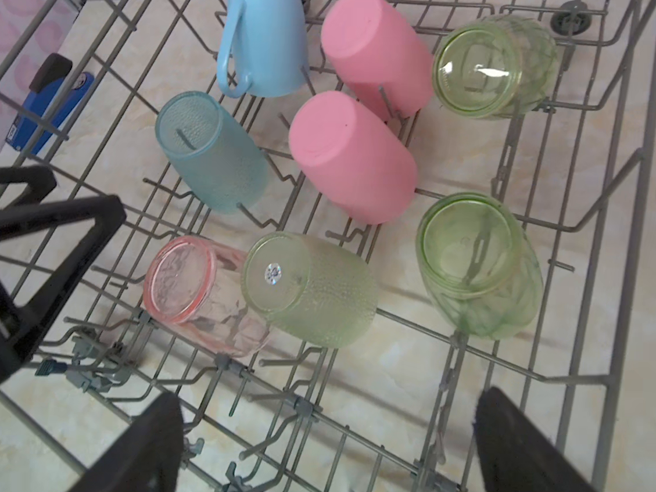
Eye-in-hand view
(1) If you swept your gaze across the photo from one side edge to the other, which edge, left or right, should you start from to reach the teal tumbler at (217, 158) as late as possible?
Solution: Right
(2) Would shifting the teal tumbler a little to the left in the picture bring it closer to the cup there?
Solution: No
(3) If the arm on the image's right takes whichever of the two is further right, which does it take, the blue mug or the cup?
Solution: The cup
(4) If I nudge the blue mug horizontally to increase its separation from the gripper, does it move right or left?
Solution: Left
